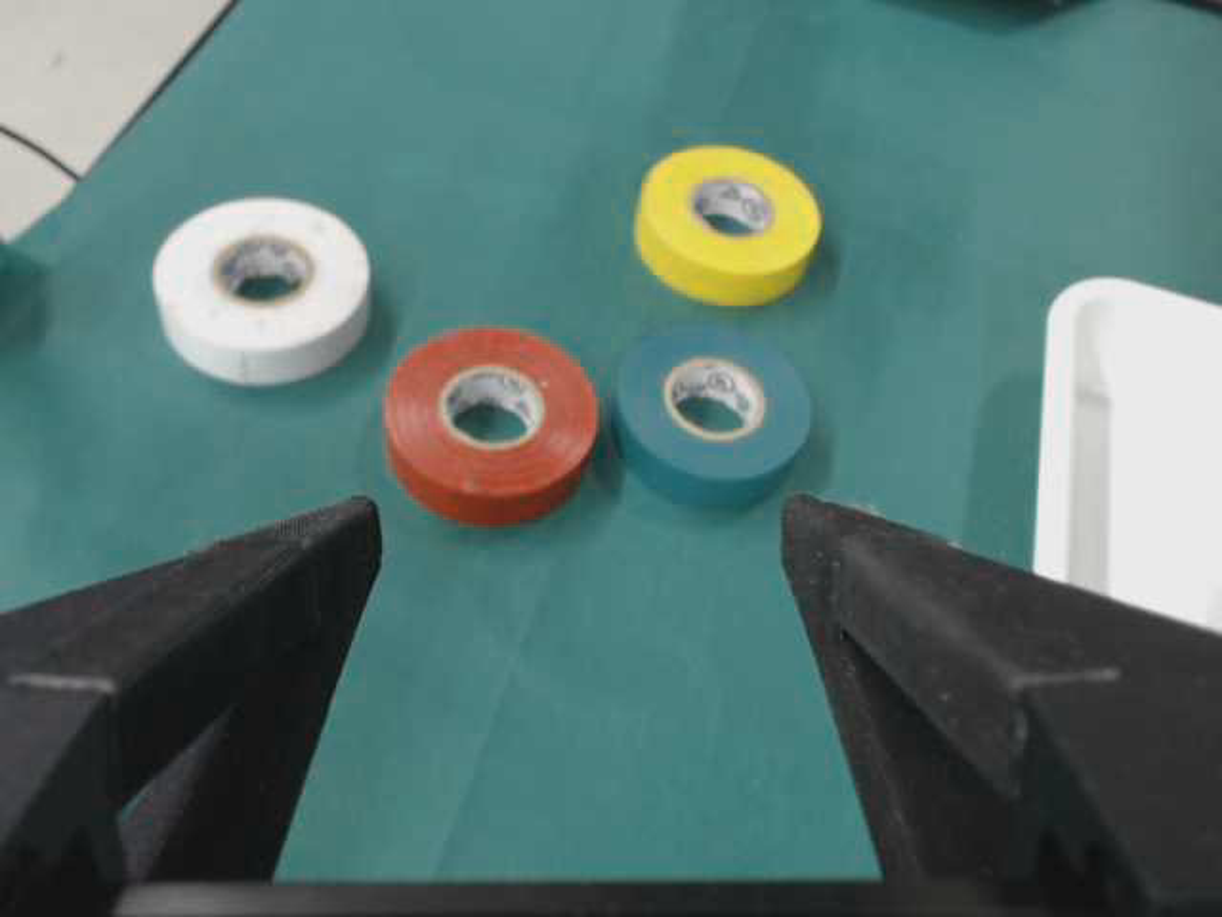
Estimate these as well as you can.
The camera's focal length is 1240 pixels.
From the image, the width of the white tape roll near column 260, row 281 is estimated at 2.8 inches.
The span of the red tape near column 493, row 482 from edge to edge is 2.8 inches.
The red tape near column 493, row 482 lies at roughly 15.7 inches from the camera.
The range from the camera to the white tape roll near column 260, row 281 is 18.0 inches.
From the white tape roll near column 260, row 281 to the red tape near column 493, row 482 it is 5.1 inches.
